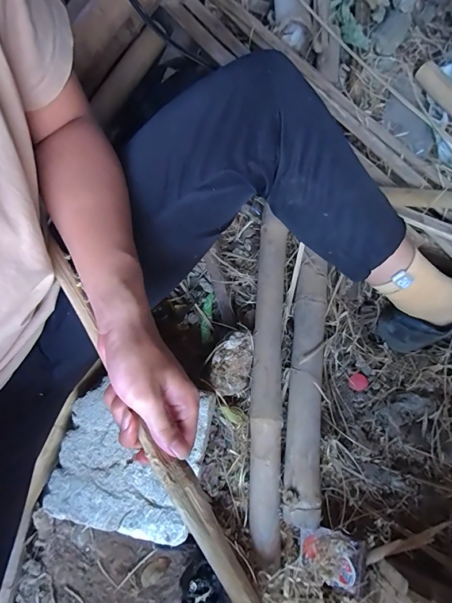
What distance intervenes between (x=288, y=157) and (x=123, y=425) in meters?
0.337

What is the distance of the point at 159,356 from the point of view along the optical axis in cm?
27.2

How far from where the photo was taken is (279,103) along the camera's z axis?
0.363 metres

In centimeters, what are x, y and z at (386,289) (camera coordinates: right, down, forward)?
(25.1, -1.9, 52.4)

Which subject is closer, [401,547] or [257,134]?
[257,134]

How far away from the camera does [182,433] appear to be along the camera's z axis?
28.1 cm

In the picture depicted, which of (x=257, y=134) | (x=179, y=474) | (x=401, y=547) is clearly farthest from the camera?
(x=401, y=547)

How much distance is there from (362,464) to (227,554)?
15.00 inches

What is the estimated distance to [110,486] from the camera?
0.444 meters

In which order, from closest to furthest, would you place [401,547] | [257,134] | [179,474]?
[179,474]
[257,134]
[401,547]

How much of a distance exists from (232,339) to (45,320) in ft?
0.913

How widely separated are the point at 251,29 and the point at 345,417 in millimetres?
775

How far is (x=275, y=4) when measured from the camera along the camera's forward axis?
28.85 inches

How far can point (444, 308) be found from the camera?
0.517 meters

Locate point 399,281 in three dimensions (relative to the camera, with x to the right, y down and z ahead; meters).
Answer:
(0.260, -0.030, 0.503)

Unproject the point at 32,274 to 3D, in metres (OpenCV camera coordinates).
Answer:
(-0.175, -0.024, 0.303)

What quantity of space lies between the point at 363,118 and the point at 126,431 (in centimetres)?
69.1

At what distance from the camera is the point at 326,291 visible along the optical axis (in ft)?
1.902

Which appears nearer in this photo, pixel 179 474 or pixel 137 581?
pixel 179 474

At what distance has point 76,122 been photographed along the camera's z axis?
336 mm

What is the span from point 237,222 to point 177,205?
30.2cm

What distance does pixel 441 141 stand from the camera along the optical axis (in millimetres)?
687
